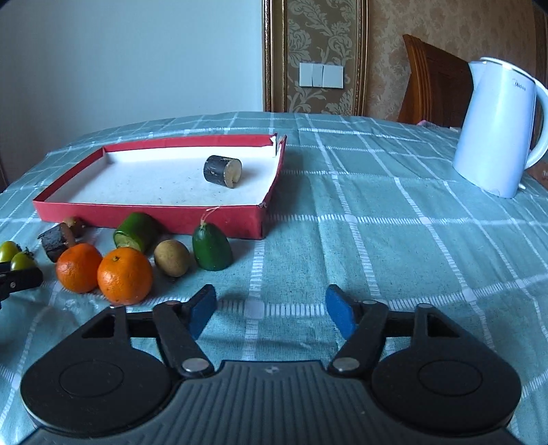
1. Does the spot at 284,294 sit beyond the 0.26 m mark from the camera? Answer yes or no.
no
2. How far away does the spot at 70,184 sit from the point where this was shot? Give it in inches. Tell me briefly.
From where the picture was taken, the spot at 70,184 is about 11.7 in away.
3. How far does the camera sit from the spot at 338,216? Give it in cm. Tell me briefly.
In this image, the depth of the spot at 338,216 is roughly 24.9 cm.
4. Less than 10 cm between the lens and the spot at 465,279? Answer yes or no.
no
